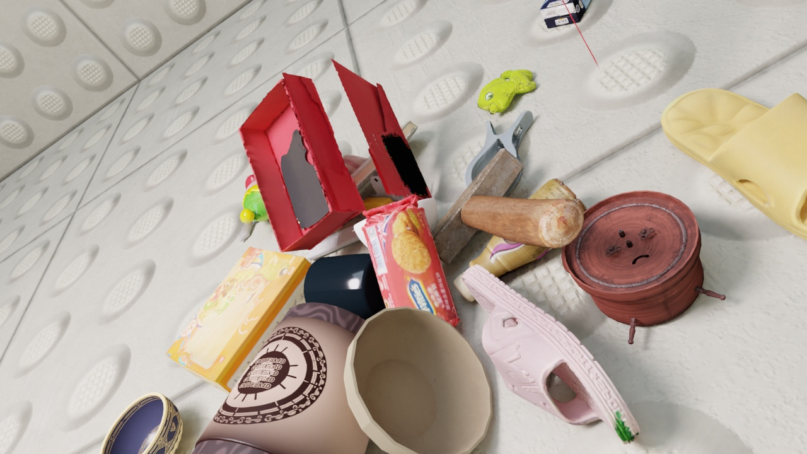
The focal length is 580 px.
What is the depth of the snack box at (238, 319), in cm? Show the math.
Edges: (294, 255), (197, 376)
True size ≈ 21.6 cm
Size in the image = √((294 - 197)² + (376 - 255)²) = 155 px
Depth = focal length · true size / size in the image = 580 · 21.6 / 155 = 80.8 cm
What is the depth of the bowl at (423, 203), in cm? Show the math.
Edges: (353, 231), (436, 211)
True size ≈ 11.3 cm
Size in the image = √((436 - 353)² + (231 - 211)²) = 85 px
Depth = focal length · true size / size in the image = 580 · 11.3 / 85 = 77.1 cm
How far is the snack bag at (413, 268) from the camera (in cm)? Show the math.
Edges: (407, 196), (454, 326)
True size ≈ 15.7 cm
Size in the image = √((454 - 407)² + (326 - 196)²) = 138 px
Depth = focal length · true size / size in the image = 580 · 15.7 / 138 = 66.0 cm
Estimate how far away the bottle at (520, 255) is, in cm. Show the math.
Edges: (569, 189), (467, 300)
True size ≈ 17.1 cm
Size in the image = √((569 - 467)² + (300 - 189)²) = 151 px
Depth = focal length · true size / size in the image = 580 · 17.1 / 151 = 65.7 cm
